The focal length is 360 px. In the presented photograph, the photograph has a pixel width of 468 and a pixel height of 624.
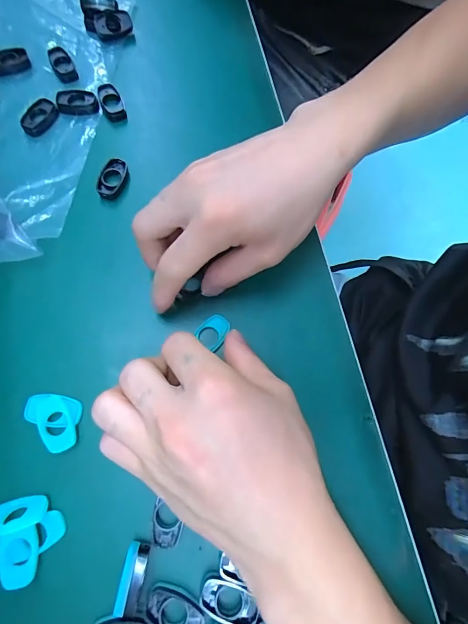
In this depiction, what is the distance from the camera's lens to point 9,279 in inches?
9.45

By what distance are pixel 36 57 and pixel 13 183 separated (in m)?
0.13

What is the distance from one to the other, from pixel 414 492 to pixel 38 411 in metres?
0.27

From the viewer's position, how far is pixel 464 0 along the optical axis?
252 mm

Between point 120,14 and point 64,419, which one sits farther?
point 120,14

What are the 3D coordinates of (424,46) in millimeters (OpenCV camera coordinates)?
(128, -179, 241)

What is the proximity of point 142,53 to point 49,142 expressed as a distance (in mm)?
131

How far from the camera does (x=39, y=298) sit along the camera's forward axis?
244mm

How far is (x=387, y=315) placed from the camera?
338mm

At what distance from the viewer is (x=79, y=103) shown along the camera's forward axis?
28.6 centimetres

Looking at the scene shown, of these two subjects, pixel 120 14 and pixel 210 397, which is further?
pixel 120 14

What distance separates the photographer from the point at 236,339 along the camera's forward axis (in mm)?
217

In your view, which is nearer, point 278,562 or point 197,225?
point 278,562

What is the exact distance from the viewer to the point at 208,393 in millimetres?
158

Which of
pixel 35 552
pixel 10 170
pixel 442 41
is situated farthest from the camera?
pixel 10 170

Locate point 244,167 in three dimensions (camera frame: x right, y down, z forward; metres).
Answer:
(0.005, -0.074, 0.184)

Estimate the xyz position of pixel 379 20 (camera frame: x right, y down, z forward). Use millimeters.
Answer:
(175, -352, 431)

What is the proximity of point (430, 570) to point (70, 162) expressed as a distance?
39.4 centimetres

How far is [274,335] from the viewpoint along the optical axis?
25.9 centimetres

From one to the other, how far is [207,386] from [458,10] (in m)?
0.31

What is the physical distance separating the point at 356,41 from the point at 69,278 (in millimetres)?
473

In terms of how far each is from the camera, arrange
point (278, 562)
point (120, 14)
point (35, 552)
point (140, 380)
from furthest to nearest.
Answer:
point (120, 14) → point (35, 552) → point (140, 380) → point (278, 562)

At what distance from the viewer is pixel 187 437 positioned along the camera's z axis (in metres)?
0.15
